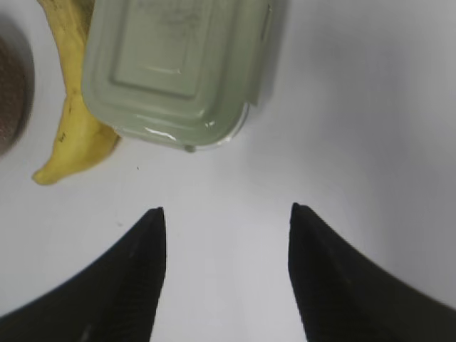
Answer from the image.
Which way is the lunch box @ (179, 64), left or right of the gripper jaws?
left
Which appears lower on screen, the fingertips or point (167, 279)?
point (167, 279)
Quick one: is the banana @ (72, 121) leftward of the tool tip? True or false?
true
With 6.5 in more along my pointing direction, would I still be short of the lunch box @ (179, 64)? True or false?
false
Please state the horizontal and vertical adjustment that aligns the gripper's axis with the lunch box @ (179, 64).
left: 2.4 cm; up: 4.0 cm
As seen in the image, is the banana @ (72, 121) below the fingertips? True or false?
false
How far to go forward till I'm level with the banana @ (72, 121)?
13.0 cm
